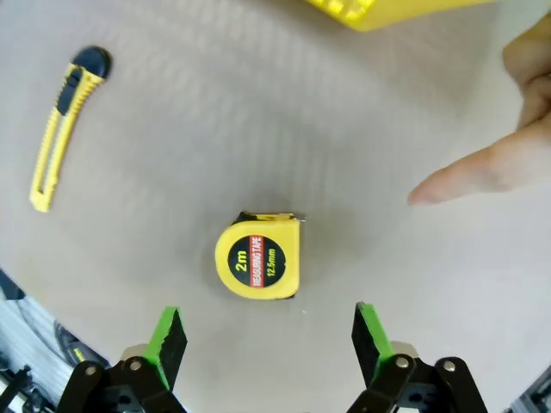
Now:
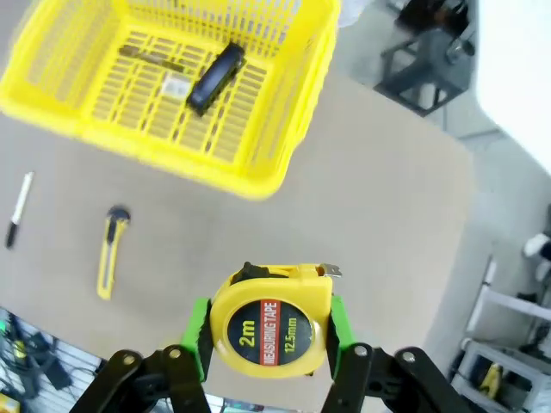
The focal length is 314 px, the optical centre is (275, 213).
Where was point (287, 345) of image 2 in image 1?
moved
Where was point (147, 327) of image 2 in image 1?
[99, 282]
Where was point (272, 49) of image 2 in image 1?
out of view
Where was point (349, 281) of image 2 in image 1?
[471, 316]
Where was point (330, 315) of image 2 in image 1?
on the gripper
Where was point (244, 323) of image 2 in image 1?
moved
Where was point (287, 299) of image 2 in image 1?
moved
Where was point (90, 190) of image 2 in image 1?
[64, 14]
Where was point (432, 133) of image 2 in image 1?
out of view
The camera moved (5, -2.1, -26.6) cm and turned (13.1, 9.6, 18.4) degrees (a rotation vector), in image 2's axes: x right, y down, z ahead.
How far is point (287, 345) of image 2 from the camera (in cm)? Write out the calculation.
In image 1: it moved, so can't triangulate
Depth by eye ~ 12.2 cm
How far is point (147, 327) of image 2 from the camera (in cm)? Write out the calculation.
In image 1: (99, 282)
Lens distortion: too large to triangulate
Depth by eye ~ 45.9 cm
